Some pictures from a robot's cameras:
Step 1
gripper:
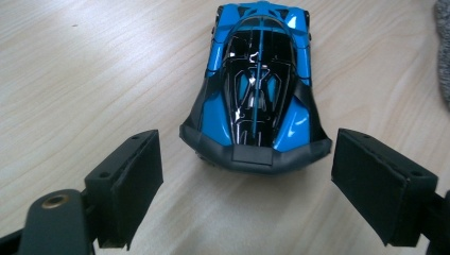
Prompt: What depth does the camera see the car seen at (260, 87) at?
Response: 0.118 meters

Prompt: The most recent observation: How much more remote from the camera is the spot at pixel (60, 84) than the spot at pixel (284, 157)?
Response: 0.066 meters

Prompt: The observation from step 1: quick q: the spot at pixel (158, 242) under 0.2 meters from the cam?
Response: yep

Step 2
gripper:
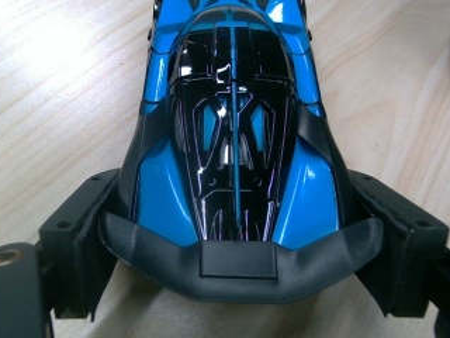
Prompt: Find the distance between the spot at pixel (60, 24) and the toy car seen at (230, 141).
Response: 0.144 meters

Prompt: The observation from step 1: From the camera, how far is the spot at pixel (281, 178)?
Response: 0.127 meters

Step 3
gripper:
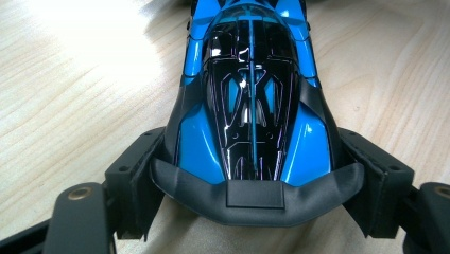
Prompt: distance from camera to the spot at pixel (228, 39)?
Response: 0.090 meters

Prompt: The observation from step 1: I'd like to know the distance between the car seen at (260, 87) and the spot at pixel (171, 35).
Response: 0.112 meters

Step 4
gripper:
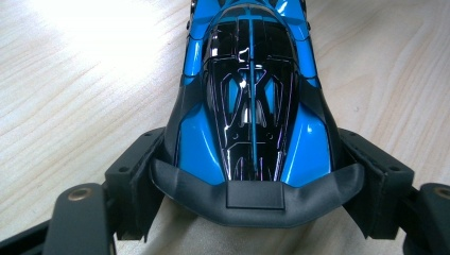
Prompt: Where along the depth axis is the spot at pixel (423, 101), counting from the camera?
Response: 0.126 meters

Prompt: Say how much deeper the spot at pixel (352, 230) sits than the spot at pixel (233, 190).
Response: 0.032 meters

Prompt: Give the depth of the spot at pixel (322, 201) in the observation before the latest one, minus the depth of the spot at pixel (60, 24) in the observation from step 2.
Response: -0.099 meters

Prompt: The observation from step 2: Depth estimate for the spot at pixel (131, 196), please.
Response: 0.072 meters

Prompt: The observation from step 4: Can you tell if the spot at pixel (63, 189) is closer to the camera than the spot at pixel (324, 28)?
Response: yep

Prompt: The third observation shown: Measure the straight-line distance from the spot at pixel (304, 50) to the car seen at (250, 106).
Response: 0.042 meters

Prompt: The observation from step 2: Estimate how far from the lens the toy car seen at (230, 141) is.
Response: 0.078 meters

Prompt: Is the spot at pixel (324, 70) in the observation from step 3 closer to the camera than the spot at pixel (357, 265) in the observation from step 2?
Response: nope

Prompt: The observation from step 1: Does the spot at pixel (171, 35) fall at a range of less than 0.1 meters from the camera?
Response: nope

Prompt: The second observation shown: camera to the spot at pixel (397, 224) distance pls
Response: 0.067 meters

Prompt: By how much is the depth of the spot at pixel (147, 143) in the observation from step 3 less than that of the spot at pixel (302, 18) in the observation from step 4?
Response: 0.030 meters

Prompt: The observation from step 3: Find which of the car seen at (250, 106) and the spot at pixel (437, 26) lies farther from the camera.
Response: the spot at pixel (437, 26)

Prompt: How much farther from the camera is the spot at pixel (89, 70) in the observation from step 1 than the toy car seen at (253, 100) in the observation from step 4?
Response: 0.096 meters

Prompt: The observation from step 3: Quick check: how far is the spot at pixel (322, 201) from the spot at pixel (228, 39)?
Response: 0.066 meters

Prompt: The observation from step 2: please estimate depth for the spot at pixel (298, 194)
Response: 0.074 meters

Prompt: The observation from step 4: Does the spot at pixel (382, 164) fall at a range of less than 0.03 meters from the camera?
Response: nope

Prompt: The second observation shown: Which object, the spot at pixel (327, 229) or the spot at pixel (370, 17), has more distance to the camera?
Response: the spot at pixel (370, 17)

